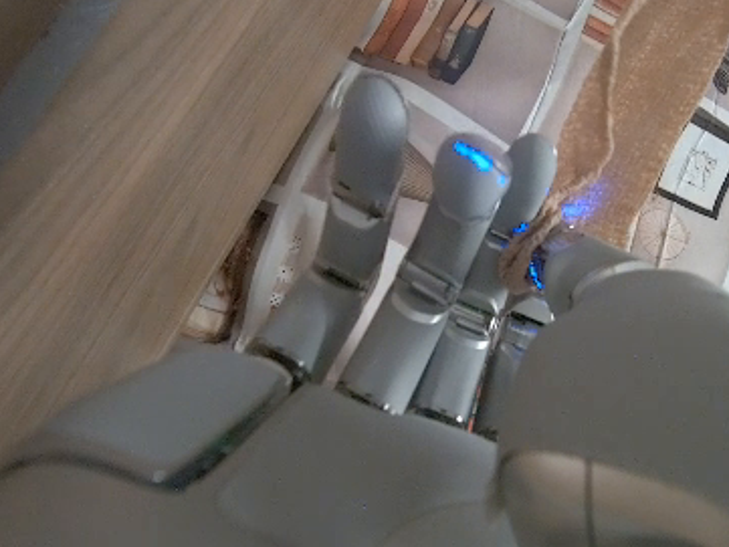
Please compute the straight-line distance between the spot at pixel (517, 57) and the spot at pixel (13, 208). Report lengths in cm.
47.4
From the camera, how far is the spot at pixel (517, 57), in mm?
515
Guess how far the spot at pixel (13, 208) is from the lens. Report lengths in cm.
24.8
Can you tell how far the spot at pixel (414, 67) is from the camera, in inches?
20.2
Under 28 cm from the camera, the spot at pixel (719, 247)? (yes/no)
No
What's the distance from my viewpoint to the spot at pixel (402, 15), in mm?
533
